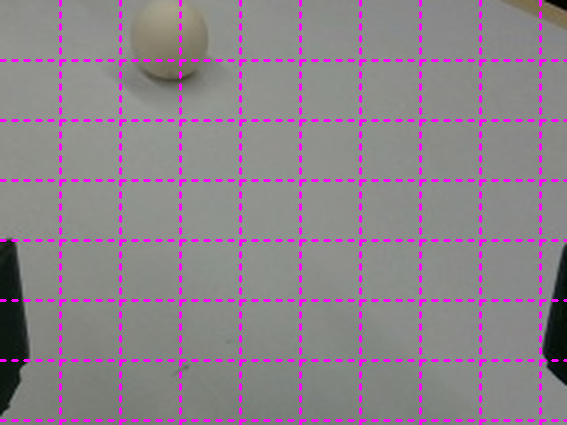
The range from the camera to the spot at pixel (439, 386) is 18.6 cm.
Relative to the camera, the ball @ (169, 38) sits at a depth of 26.0 cm.
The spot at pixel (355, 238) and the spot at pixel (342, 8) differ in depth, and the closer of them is the spot at pixel (355, 238).
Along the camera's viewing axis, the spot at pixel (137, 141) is 24.3 cm out.
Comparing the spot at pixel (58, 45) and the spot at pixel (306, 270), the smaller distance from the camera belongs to the spot at pixel (306, 270).
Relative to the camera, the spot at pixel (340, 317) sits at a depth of 19.7 cm.
